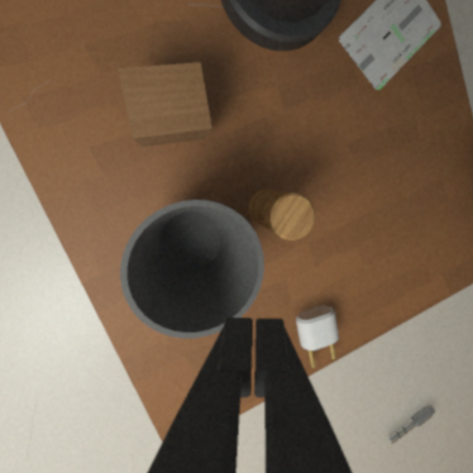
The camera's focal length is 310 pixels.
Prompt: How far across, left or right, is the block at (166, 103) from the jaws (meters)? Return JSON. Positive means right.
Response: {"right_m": -0.05}

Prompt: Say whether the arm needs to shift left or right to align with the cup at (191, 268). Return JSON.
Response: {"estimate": "left"}

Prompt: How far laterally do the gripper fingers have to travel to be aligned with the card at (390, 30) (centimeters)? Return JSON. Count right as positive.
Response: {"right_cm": 11}

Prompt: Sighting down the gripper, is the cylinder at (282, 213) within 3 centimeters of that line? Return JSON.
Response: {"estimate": true}

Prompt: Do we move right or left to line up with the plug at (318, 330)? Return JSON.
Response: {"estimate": "right"}

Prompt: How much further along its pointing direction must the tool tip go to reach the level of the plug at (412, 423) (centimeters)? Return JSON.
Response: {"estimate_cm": 13}

